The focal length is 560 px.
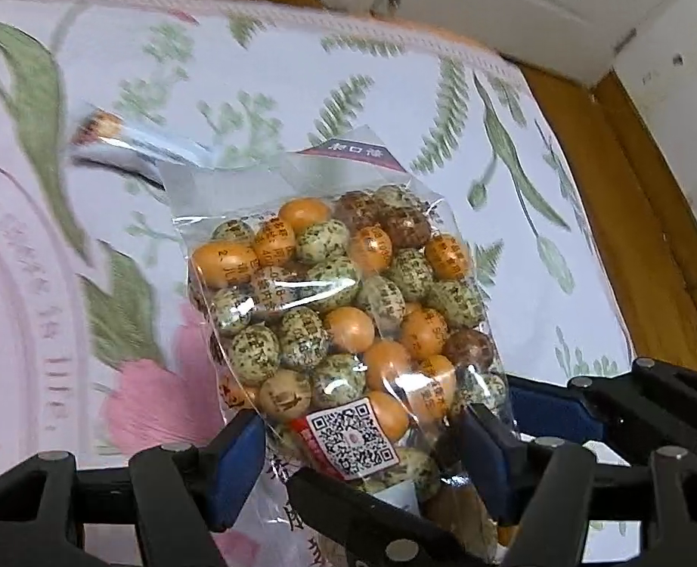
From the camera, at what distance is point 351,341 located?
0.17 m

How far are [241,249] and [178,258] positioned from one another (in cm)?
15.5

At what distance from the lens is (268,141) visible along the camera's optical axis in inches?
16.04

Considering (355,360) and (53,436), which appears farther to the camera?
(53,436)

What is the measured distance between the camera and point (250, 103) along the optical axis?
0.42 meters

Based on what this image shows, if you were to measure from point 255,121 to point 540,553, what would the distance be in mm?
393

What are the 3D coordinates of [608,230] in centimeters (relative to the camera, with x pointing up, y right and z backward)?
(14.0, 68.4, -137.8)

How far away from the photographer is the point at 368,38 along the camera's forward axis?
52.8 cm

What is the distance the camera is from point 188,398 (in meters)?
0.30

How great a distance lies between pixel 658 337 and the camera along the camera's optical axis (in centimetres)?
127.6

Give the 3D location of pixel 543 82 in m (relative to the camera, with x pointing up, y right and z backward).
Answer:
(0.622, 0.601, -1.601)

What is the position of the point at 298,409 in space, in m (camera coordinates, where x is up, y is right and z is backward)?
(-0.037, -0.015, -0.163)

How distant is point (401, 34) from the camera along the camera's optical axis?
557 millimetres

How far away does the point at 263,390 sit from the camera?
167 mm

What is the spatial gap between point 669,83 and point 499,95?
127.7 centimetres

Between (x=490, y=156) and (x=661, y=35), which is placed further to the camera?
(x=661, y=35)

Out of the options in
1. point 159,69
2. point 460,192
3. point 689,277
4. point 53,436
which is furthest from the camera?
point 689,277

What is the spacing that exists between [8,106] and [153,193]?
13.0 centimetres

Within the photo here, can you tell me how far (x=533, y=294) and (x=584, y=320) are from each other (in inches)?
2.29

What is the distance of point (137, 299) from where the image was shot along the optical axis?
1.019 feet

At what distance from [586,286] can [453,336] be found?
342mm

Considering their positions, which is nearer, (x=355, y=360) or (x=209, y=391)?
(x=355, y=360)

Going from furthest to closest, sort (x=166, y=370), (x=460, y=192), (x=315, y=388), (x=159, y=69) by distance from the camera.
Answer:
1. (x=460, y=192)
2. (x=159, y=69)
3. (x=166, y=370)
4. (x=315, y=388)
